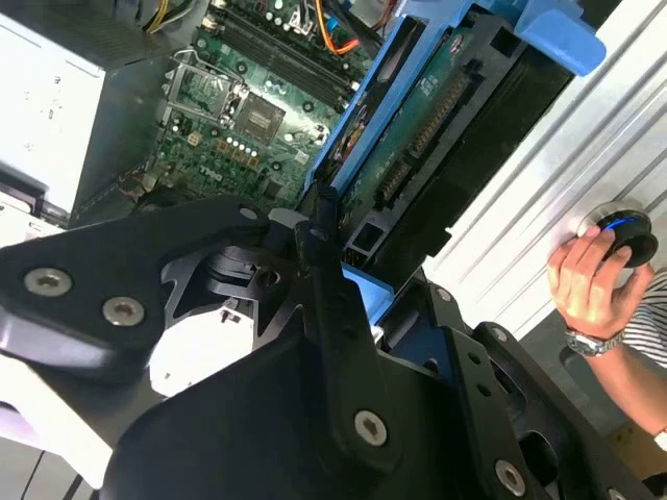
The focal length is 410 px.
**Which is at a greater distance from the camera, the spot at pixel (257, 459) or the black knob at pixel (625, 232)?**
The black knob at pixel (625, 232), it's more distant.

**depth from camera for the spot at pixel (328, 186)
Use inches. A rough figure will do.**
Somewhere near 6 in.

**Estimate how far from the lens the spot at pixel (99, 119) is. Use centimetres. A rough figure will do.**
I'd estimate 31 cm.

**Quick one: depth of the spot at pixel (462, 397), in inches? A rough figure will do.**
Depth: 3 in.

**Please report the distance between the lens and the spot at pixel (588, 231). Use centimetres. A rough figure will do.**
About 46 cm from the camera.

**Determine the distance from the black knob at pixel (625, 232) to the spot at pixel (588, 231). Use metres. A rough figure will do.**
0.04 m or so.

